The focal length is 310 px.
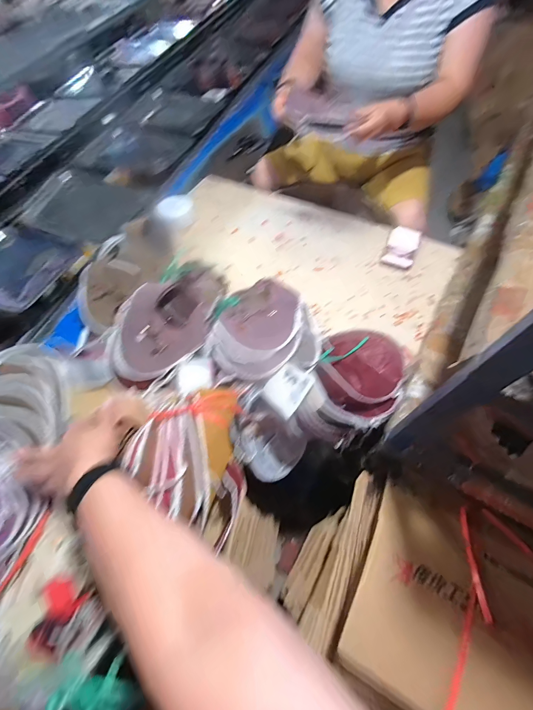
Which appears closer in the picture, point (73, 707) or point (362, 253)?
point (73, 707)

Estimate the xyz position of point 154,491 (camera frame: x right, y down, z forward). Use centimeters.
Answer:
(-14.2, 17.3, 39.7)

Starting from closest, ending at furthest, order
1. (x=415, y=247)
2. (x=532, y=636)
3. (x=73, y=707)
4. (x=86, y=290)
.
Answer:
(x=73, y=707) < (x=532, y=636) < (x=86, y=290) < (x=415, y=247)

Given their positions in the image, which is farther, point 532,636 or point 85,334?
point 85,334

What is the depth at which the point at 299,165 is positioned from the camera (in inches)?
45.88

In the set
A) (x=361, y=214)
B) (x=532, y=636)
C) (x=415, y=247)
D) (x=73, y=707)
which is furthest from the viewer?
(x=361, y=214)

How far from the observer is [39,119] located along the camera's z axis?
1.482 m

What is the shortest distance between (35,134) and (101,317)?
1293 mm

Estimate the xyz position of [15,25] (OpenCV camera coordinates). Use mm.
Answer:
(-811, -1063, 1008)

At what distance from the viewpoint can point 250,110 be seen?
4.432 feet

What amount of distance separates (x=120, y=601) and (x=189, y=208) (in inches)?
36.86

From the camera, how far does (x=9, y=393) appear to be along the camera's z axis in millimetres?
474

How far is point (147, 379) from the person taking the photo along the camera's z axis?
24.76 inches

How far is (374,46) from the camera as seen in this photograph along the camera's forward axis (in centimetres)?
90.3

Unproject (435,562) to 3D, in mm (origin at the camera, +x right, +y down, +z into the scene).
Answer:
(234, 286, 432)

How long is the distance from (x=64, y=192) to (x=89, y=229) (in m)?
0.144

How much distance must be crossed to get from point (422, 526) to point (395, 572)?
88 millimetres

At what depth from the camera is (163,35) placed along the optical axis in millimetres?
1897

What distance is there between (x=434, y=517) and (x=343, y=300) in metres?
0.496

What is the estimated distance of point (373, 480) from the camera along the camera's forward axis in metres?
0.575

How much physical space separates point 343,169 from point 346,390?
1.041 meters

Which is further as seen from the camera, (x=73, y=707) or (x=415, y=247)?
(x=415, y=247)

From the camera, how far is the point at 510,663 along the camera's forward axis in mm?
374
